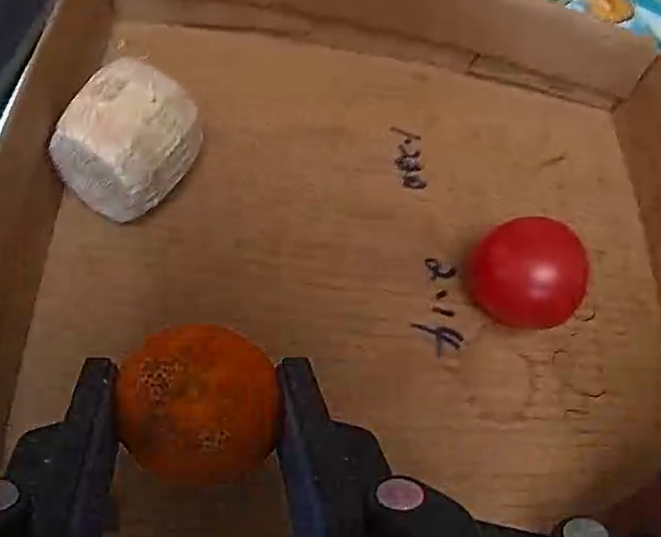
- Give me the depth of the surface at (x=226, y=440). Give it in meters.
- Approximately 0.106 m.
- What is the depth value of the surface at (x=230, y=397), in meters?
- Approximately 0.107 m.
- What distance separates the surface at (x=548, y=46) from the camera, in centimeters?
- Approximately 20.2 cm.
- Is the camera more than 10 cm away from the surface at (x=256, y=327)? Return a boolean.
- True
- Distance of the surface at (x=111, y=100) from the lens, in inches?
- Approximately 5.3 in.
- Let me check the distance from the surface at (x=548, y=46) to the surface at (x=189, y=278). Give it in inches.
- Approximately 5.8 in.
